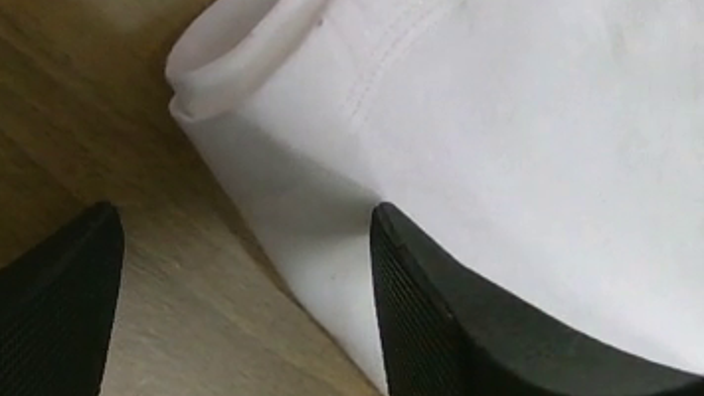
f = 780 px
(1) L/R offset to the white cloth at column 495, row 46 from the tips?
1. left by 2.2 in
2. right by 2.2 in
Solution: 2
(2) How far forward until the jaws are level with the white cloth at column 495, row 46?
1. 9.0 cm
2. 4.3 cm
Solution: 2
